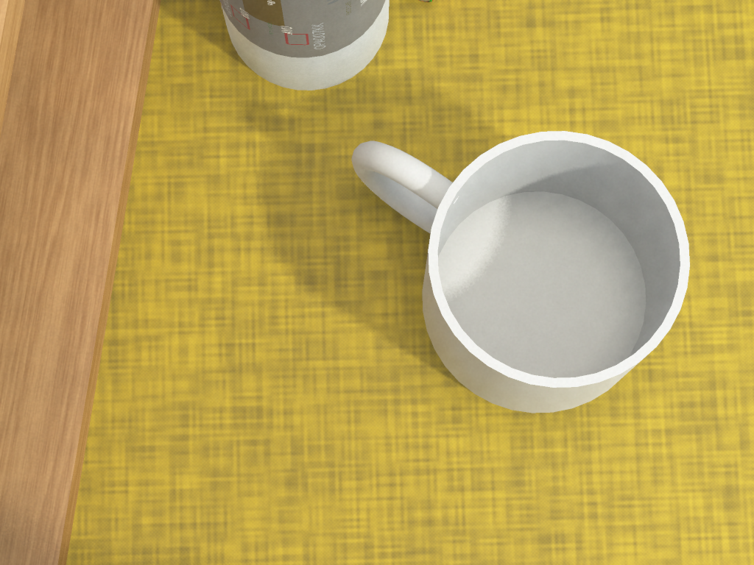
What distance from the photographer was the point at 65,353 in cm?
61.6

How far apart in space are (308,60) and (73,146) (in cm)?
9.0

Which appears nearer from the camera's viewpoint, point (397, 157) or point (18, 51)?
point (397, 157)

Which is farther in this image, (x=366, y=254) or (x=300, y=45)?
(x=366, y=254)

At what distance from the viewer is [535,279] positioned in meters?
0.63

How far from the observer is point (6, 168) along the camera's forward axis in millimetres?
628

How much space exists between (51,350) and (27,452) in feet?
0.12

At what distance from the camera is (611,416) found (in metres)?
0.63

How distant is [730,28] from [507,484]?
0.19 meters

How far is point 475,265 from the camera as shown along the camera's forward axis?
0.63 meters

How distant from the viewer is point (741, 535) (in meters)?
0.62

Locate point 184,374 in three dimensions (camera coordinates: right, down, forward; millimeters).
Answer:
(-68, 33, 631)

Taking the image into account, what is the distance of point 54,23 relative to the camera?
0.64 m

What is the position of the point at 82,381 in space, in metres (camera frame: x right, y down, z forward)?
(-0.102, 0.034, 0.615)

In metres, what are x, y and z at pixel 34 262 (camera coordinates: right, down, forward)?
(-0.119, -0.007, 0.622)

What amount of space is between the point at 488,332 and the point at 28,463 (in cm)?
16.6

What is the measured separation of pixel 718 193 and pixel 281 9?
18.2cm

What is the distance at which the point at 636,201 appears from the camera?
23.35 inches

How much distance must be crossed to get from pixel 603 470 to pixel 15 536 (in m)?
0.20

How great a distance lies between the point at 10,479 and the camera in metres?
0.61
